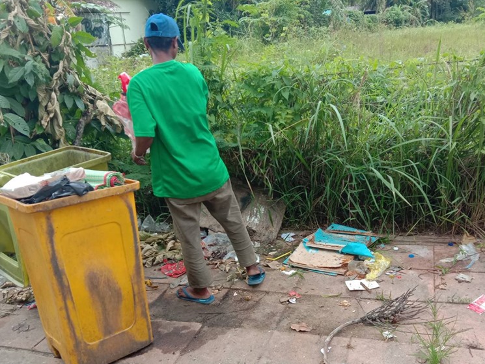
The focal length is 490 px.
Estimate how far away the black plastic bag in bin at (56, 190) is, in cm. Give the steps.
Opposite edges: (19, 199), (93, 187)
True size ≈ 37.6 cm
Size in pixels = √((93 - 19)² + (199 - 187)²) = 75 px
Depth = focal length · true size / size in pixels = 490 · 37.6 / 75 = 245.7 cm
